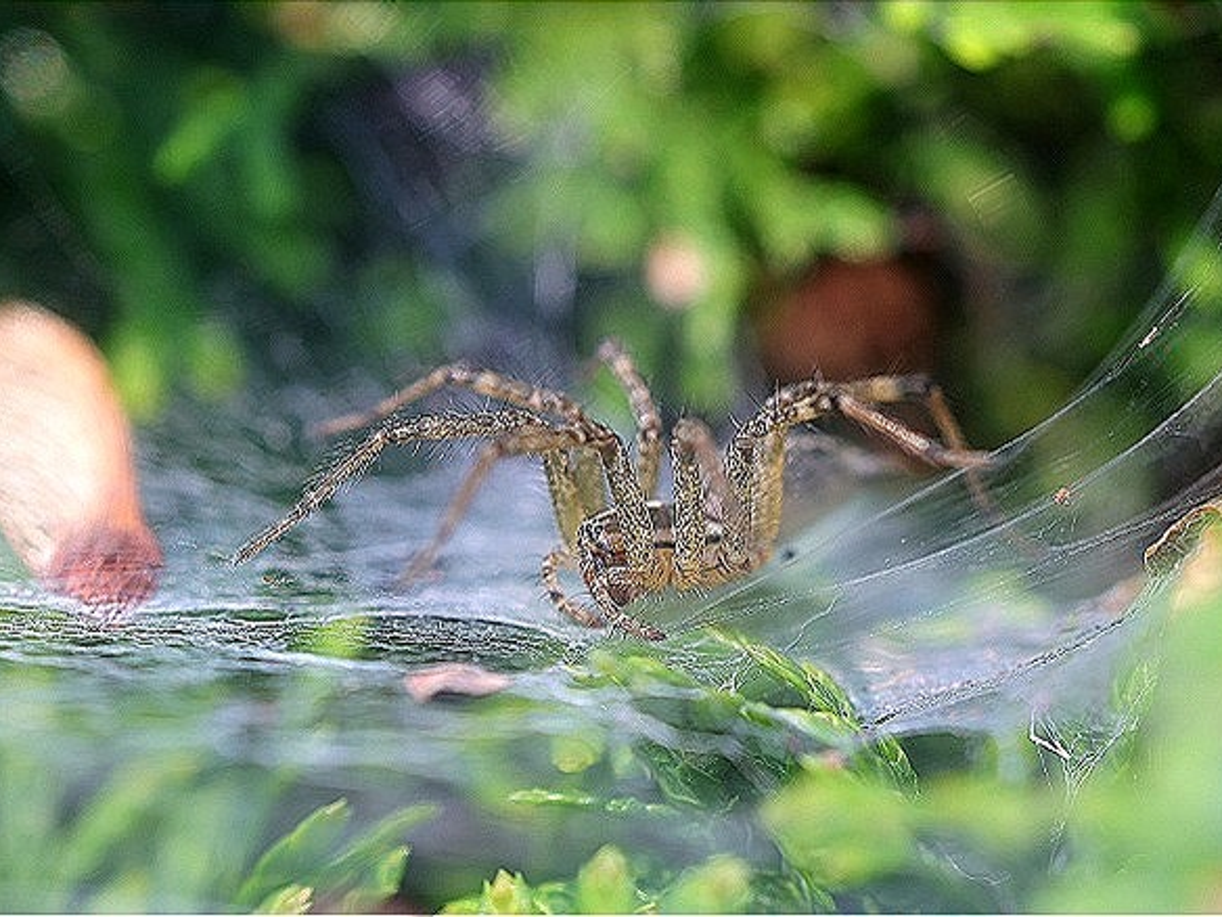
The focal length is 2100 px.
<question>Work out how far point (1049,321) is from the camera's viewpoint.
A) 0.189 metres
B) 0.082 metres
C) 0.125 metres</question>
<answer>C) 0.125 metres</answer>
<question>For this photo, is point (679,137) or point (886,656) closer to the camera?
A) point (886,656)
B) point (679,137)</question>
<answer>A) point (886,656)</answer>
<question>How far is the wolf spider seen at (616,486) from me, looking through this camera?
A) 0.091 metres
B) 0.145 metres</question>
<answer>A) 0.091 metres</answer>
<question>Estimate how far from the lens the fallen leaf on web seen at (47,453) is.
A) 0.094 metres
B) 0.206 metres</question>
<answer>A) 0.094 metres</answer>
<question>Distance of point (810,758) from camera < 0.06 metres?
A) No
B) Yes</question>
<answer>A) No</answer>
